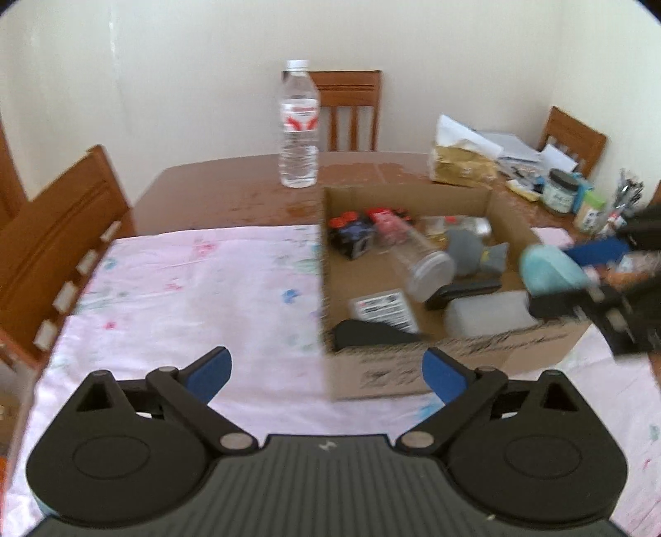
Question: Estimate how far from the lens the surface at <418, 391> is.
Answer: 241 mm

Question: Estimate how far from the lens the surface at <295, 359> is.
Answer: 274 mm

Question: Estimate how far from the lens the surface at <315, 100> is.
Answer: 430 mm

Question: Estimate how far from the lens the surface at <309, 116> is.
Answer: 432 mm

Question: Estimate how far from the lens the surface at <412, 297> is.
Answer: 309 mm

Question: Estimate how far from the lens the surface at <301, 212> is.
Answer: 459 mm

